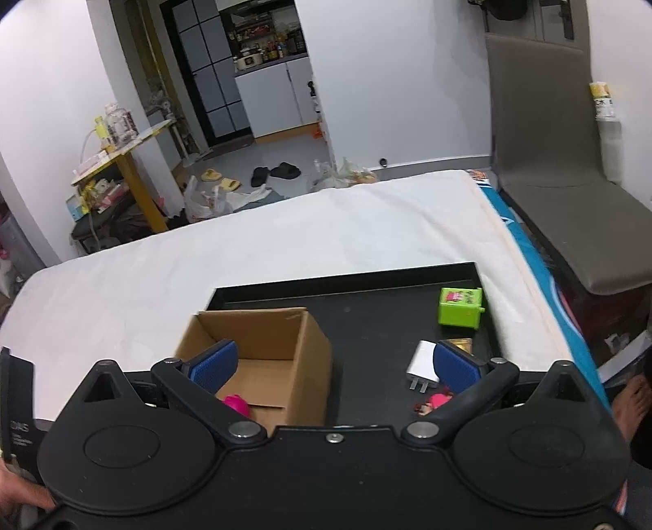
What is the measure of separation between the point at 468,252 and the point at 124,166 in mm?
1311

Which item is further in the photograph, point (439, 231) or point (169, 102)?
point (169, 102)

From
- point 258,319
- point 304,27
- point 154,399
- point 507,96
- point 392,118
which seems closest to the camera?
point 154,399

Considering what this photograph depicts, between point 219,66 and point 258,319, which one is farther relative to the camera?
point 219,66

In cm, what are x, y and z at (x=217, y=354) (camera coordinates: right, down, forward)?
(-4.5, 3.2, 10.7)

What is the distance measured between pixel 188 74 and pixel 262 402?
3.282 m

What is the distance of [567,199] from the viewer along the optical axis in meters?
0.527

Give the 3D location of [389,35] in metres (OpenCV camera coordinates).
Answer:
(0.244, -1.052, 1.049)

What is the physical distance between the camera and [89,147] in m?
1.254

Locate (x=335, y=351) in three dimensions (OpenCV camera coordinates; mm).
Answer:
(1, 98, 365)

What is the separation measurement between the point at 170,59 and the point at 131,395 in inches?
135.76

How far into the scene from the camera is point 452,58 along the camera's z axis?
110.2 cm

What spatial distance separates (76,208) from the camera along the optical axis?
1.251 metres

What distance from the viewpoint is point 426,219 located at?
1.700 ft

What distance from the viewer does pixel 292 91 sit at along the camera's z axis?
2184 millimetres

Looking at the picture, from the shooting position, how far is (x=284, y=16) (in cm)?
201.8

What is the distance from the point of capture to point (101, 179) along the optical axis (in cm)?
128.5

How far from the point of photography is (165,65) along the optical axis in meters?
2.224

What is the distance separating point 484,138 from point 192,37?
2808 millimetres

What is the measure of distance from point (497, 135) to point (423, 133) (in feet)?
2.887

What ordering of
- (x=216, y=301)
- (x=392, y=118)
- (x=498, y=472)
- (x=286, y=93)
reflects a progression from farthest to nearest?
(x=286, y=93) > (x=392, y=118) > (x=216, y=301) > (x=498, y=472)

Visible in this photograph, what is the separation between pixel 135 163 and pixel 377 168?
1373 mm

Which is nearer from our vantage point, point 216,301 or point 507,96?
point 216,301
